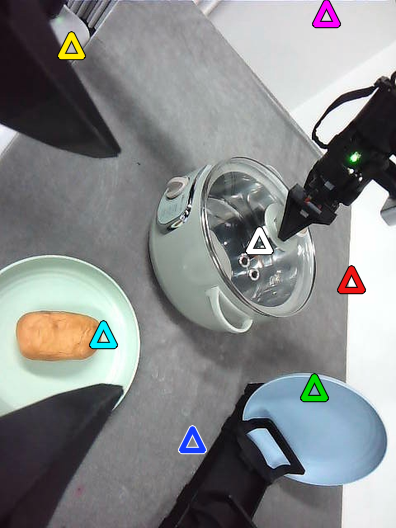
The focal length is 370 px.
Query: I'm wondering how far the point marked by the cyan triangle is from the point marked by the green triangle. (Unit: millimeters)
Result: Looks like 299 millimetres.
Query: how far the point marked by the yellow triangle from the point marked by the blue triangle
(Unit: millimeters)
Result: It's about 609 millimetres.
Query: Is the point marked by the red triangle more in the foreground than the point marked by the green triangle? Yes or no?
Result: No.
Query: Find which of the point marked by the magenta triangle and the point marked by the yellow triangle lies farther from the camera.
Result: The point marked by the magenta triangle is further.
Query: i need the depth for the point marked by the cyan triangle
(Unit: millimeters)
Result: Looks like 470 millimetres.
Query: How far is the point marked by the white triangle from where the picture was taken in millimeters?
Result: I'd say 605 millimetres.
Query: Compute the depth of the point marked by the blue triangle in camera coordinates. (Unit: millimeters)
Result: It's 527 millimetres away.
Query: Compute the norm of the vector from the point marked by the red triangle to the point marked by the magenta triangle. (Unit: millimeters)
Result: Around 1015 millimetres, point to point.
